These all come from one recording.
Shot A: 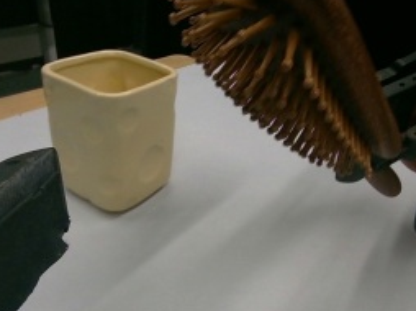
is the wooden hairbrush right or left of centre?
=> right
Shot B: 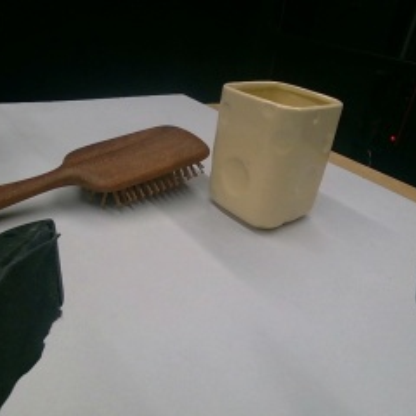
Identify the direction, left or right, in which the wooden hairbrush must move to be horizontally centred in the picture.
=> right
